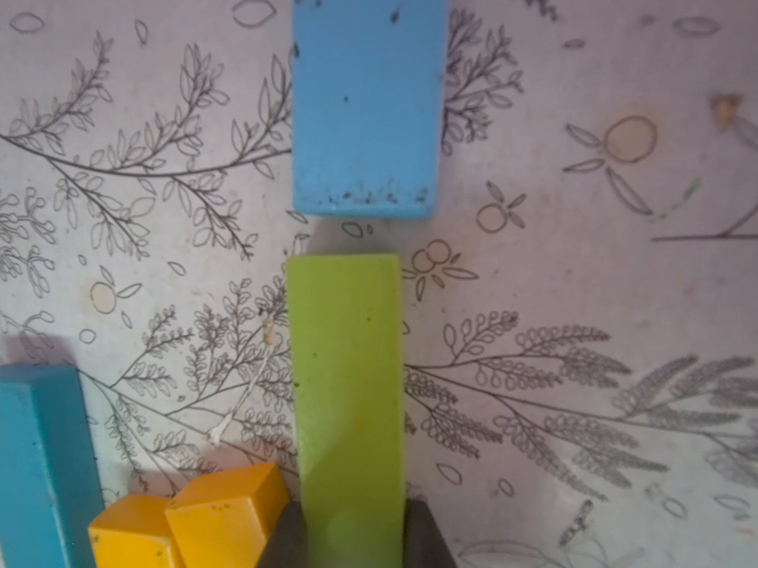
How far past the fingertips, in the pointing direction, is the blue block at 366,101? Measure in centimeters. About 1.5 cm.
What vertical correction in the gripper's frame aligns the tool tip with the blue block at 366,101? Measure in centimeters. Up: 8.9 cm.
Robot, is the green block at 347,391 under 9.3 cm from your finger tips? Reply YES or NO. YES.
